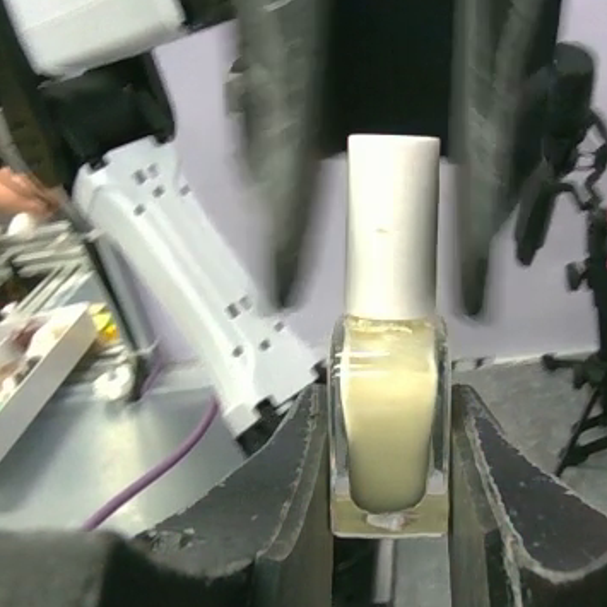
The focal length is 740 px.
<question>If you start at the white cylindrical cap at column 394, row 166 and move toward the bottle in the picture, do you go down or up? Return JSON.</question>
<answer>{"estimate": "down"}</answer>
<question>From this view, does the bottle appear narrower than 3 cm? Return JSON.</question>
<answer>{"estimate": true}</answer>
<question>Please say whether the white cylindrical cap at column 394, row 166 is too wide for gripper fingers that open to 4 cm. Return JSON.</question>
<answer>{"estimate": false}</answer>
